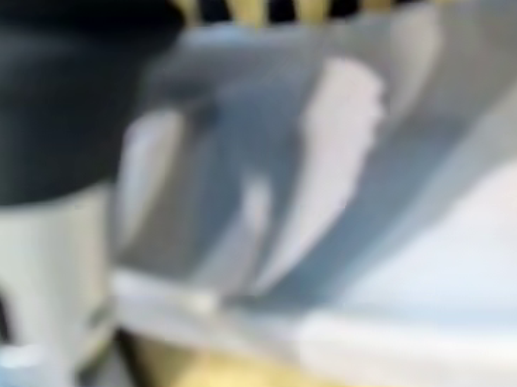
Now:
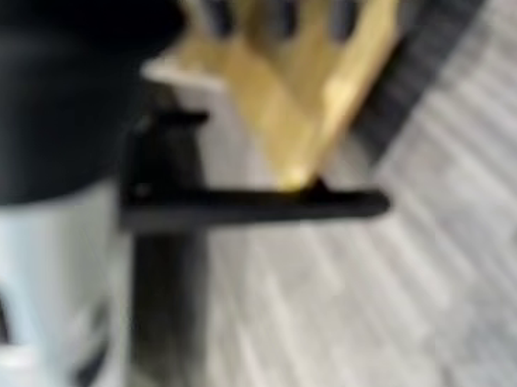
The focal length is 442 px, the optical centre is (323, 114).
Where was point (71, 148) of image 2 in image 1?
on the gripper
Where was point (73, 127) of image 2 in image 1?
on the gripper
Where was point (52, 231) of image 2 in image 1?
on the gripper
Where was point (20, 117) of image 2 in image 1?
on the gripper
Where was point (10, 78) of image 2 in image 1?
on the gripper
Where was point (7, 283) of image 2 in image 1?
on the gripper
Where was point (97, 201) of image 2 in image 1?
on the gripper
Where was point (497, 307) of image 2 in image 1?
out of view
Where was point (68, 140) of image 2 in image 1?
on the gripper
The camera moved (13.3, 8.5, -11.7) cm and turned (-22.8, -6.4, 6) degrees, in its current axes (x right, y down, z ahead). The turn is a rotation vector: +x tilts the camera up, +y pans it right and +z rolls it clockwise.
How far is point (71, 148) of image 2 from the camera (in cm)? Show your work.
Match in image 1: it moves with the camera, so can't triangulate
Depth ≈ 8.0 cm
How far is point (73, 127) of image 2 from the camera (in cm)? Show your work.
Match in image 1: it moves with the camera, so can't triangulate
Depth ≈ 7.8 cm
